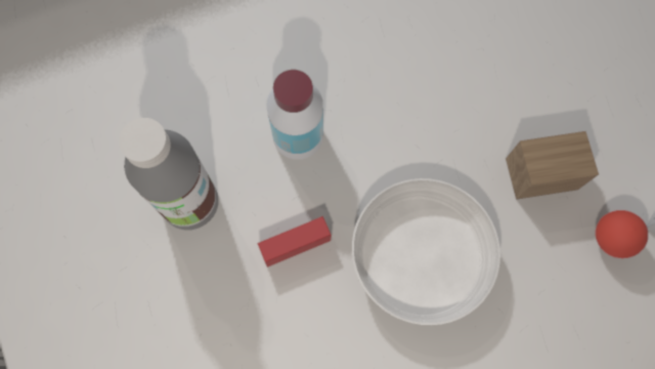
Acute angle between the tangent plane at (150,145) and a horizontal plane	0°
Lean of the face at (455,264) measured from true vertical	90°
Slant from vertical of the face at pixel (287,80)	90°
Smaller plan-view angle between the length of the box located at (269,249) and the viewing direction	66°
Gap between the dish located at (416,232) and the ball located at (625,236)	0.086 m
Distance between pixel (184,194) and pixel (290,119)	0.098 m
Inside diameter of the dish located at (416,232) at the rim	0.115 m
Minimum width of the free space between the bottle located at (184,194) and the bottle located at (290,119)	0.064 m
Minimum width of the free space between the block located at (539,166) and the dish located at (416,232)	0.040 m
